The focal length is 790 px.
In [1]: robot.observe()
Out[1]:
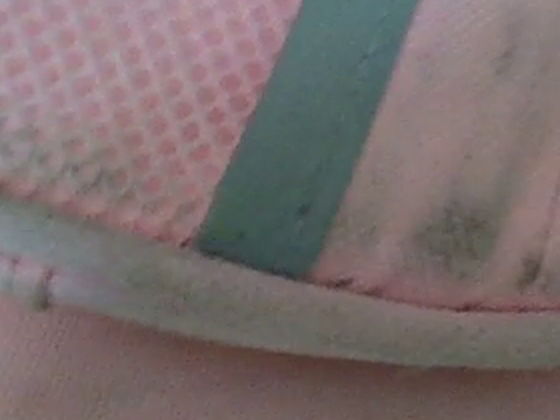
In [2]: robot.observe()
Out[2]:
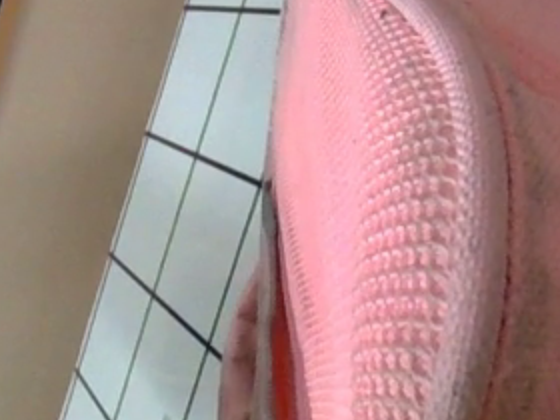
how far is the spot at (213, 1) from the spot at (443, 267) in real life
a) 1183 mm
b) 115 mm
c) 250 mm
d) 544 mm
d
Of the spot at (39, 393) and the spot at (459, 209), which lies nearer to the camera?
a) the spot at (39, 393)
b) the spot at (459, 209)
b
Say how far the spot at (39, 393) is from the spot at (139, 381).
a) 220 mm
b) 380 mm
a
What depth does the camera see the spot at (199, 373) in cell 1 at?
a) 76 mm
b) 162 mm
a
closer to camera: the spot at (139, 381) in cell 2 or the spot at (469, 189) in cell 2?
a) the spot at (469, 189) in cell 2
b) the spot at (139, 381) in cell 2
a
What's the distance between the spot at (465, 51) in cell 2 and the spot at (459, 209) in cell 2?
21 mm
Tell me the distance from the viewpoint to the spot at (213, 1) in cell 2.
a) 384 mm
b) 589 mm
b
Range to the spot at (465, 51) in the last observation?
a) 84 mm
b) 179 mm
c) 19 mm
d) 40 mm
a
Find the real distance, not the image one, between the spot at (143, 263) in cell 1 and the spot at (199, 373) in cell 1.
15 mm
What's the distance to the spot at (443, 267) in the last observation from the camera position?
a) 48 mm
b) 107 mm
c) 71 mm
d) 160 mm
c
